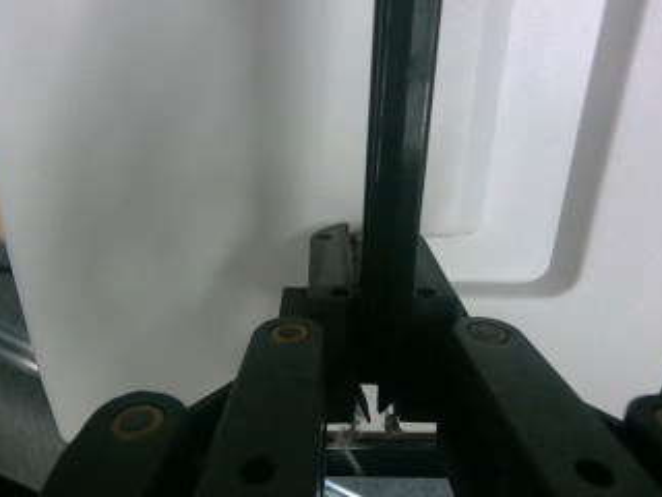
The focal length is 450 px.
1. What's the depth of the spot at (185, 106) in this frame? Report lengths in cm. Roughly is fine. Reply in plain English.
Approximately 15 cm.
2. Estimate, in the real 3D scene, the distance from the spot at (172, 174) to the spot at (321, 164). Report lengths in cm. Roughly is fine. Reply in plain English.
About 5 cm.
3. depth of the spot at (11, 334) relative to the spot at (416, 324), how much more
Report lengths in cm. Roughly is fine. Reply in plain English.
Around 88 cm deeper.
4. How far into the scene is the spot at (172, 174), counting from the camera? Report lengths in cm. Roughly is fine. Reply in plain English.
16 cm or so.
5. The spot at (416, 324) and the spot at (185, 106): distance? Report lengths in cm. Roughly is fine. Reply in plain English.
Straight line: 11 cm.
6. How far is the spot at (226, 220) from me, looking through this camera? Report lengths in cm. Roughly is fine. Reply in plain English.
The spot at (226, 220) sits about 17 cm away.
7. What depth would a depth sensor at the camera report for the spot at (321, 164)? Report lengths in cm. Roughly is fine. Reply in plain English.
Looks like 16 cm.
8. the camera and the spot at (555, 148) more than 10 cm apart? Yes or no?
yes
